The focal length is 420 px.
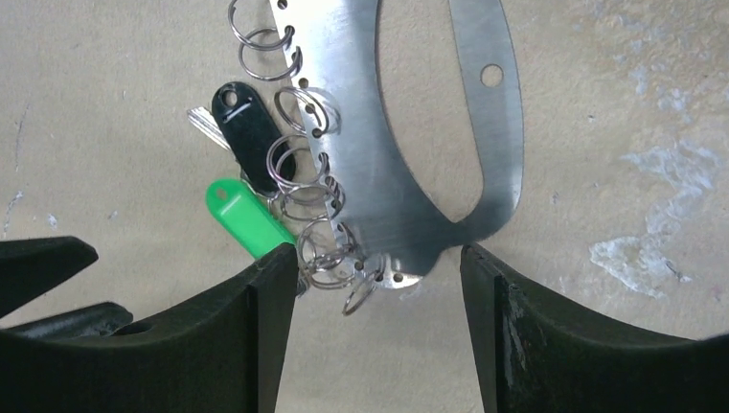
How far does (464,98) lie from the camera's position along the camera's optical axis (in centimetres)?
15.4

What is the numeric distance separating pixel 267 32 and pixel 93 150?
0.340 ft

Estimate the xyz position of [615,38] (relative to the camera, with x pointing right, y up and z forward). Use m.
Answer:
(0.086, 0.057, 0.138)

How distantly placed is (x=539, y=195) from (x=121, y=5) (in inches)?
7.40

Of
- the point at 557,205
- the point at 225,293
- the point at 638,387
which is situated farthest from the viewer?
the point at 557,205

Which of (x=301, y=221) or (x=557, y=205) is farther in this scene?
(x=301, y=221)

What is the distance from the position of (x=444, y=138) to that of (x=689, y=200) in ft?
0.299

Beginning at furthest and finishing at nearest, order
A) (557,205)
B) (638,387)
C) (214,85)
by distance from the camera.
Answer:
(214,85), (557,205), (638,387)

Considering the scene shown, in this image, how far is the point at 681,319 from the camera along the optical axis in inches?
6.07

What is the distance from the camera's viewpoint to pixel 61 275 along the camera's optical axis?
0.144 m

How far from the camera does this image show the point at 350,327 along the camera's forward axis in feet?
0.621

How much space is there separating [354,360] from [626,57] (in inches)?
6.48

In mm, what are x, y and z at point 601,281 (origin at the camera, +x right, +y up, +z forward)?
(93, -29, 158)

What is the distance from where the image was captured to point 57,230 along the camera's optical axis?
21.6 centimetres

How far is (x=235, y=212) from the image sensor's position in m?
0.181

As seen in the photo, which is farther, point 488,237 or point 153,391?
point 488,237

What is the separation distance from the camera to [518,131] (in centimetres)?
15.2

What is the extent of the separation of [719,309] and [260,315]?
16.8 cm

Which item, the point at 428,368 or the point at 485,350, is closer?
the point at 485,350

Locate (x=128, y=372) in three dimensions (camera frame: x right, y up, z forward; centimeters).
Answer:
(-2.9, -2.1, 5.2)

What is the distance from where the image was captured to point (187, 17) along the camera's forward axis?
17.2 centimetres

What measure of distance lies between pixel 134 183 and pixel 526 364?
18.6 cm

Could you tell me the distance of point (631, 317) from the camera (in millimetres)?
159
